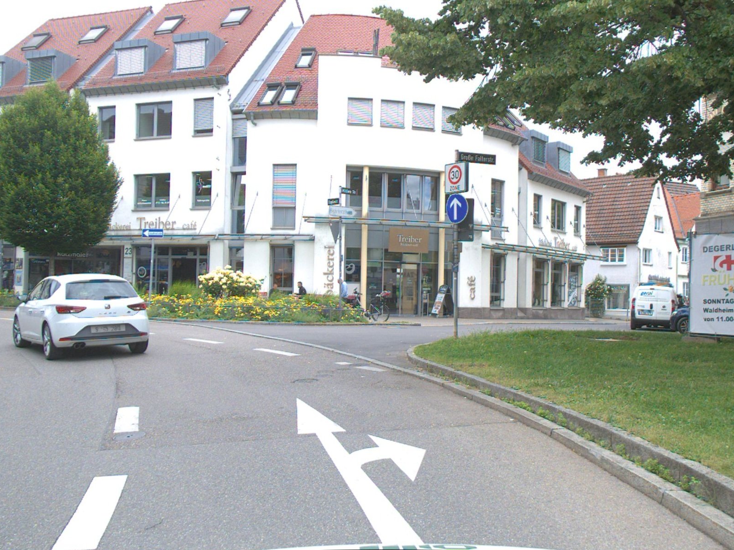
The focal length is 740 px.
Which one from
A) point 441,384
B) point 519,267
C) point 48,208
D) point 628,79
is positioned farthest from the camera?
point 519,267

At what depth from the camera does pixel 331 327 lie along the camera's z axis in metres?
22.1

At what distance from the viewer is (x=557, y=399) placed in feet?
25.4

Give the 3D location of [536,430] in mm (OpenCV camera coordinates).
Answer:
(1649, 1445, 7193)

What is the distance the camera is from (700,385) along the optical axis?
8388mm

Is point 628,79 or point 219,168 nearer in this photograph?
point 628,79

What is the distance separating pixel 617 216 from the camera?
5060 cm

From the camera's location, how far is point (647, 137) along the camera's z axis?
17.3 metres

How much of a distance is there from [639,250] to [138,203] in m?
31.5

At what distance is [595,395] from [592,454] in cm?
158

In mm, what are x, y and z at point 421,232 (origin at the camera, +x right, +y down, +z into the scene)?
(2400, -1801, 32520)

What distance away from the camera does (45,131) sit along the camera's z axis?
29509 millimetres

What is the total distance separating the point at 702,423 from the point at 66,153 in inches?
1106

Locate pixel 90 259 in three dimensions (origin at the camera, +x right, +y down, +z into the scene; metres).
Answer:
(-14.41, -0.77, 38.91)

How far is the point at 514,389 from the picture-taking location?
8478 millimetres

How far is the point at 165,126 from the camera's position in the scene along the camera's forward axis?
37487mm

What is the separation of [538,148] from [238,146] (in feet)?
53.7

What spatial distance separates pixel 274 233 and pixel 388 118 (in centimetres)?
700

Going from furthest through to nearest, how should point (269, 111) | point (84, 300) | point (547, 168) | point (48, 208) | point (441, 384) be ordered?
point (547, 168) > point (269, 111) > point (48, 208) > point (84, 300) > point (441, 384)

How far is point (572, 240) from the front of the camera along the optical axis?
139ft

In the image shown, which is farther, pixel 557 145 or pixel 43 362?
pixel 557 145

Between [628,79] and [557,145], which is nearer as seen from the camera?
[628,79]

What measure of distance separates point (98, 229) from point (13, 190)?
359 cm
